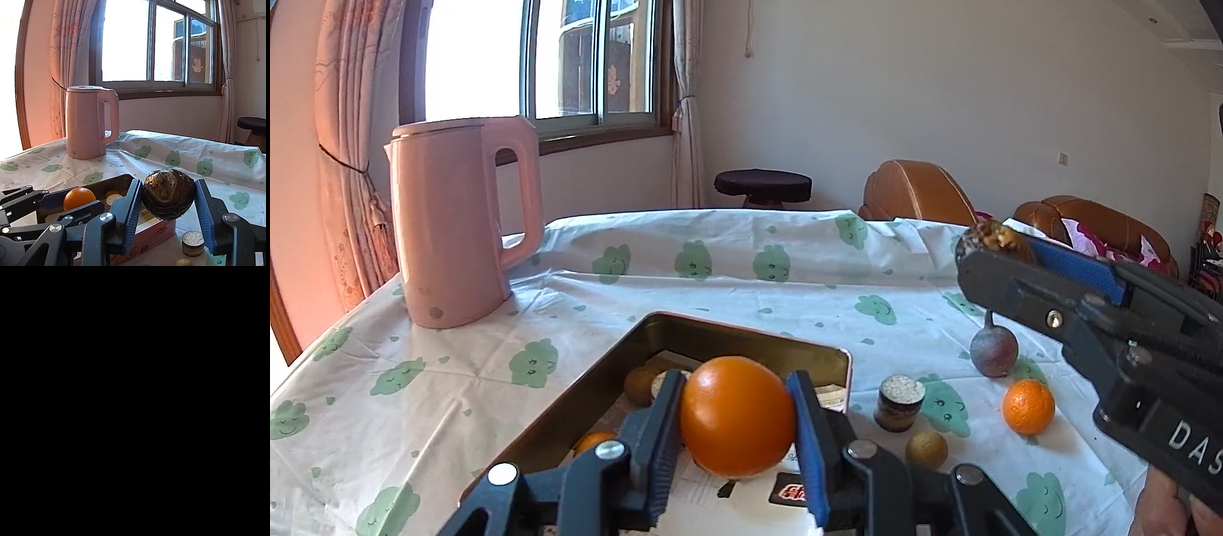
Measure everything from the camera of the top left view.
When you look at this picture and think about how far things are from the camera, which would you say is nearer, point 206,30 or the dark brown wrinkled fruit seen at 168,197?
The dark brown wrinkled fruit seen at 168,197
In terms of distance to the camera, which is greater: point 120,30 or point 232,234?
Point 120,30
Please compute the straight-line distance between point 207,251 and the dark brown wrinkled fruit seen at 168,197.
17.6 cm
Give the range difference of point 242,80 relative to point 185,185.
197.6 cm
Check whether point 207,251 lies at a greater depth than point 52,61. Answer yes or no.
No
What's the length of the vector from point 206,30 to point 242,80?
90.5 cm
